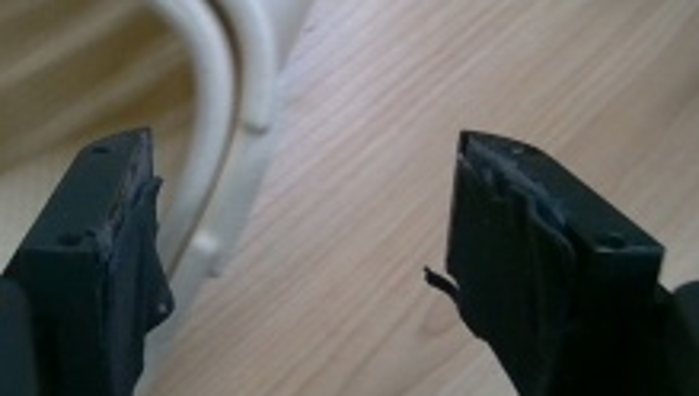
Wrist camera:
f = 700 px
Question: Is the surface at (390,359) in front of the surface at (173,237), as seen from the camera?
Answer: no

Question: How much is the distance from the surface at (173,237) to the surface at (435,33)? Use a full sentence.
Answer: As the crow flies, the surface at (173,237) to the surface at (435,33) is 15.1cm.

Question: Camera-to-surface at (697,359) range? Use a full sentence.
Answer: The surface at (697,359) has a depth from the camera of 7.1cm.

Question: distance the surface at (697,359) and the surface at (390,359)
Use a full sentence.
Answer: A string stretched from the surface at (697,359) to the surface at (390,359) would measure 13.8cm.

Question: From where this photo was taken, how far away is the surface at (435,33)? Use a full sentence.
Answer: The estimated depth of the surface at (435,33) from the camera is 24.7cm.

